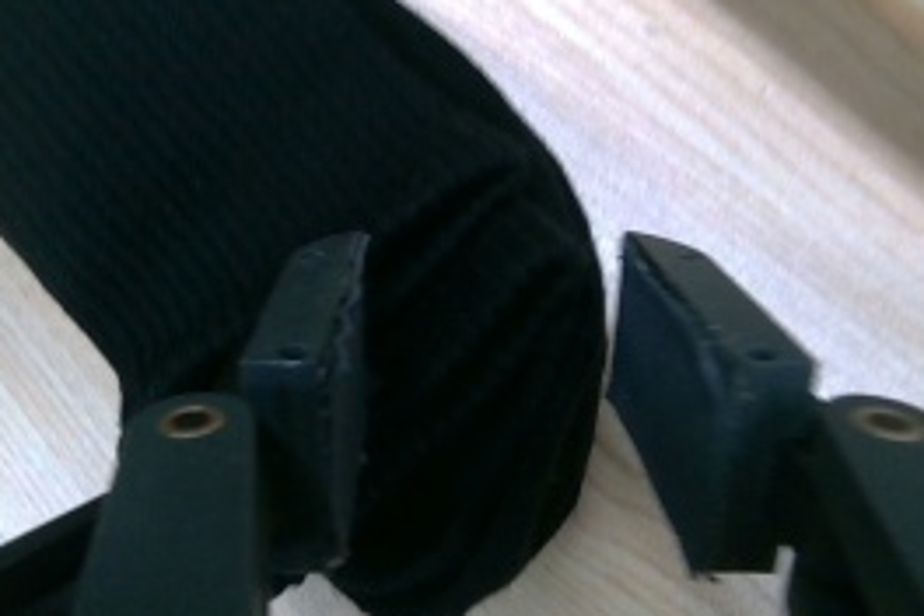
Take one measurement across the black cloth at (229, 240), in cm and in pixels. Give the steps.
Actual size ≈ 7.6 cm
Edges: (110, 358), (437, 37)
Apparent size = √((437 - 110)² + (358 - 37)²) = 458 px
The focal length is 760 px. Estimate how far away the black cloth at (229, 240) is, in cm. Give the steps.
Distance = focal length × actual size / apparent size = 760 × 7.6 / 458 = 12.6 cm
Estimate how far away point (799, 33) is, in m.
0.140
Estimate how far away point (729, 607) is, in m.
0.123
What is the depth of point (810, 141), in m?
0.136
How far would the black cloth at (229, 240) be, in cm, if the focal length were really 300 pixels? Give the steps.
Distance = focal length × actual size / apparent size = 300 × 7.6 / 458 = 5.0 cm
